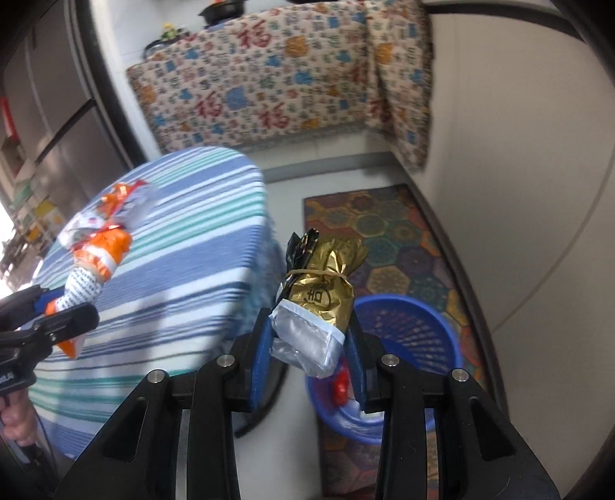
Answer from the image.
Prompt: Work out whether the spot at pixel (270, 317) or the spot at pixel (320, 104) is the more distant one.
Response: spot at pixel (320, 104)

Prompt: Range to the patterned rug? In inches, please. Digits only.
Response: 31.7

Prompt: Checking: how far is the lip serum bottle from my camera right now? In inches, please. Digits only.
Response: not in frame

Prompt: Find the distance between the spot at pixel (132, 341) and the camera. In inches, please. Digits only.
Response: 6.9

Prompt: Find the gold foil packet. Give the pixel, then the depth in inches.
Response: (326, 296), 4.0 inches

